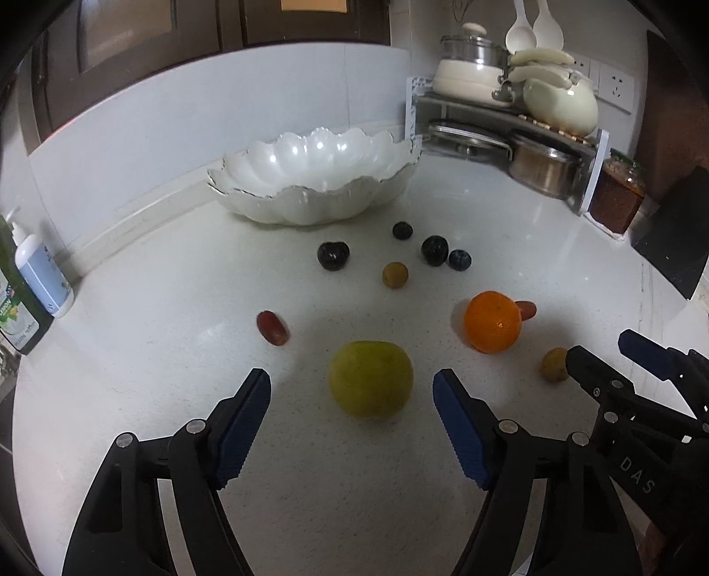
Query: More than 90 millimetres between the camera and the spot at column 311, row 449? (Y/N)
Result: Y
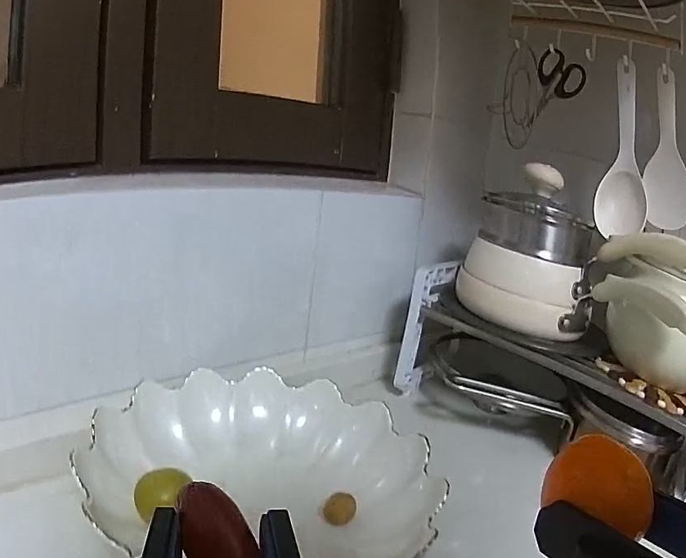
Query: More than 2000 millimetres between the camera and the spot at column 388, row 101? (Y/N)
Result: N
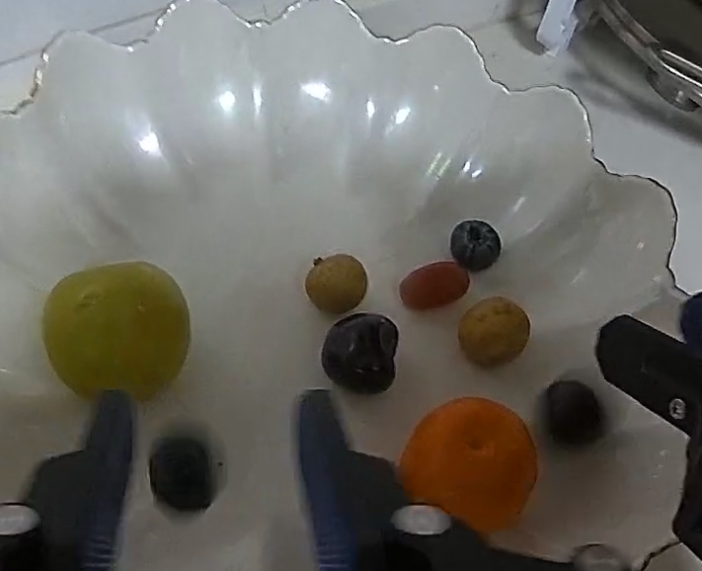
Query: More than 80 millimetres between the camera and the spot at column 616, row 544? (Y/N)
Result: Y
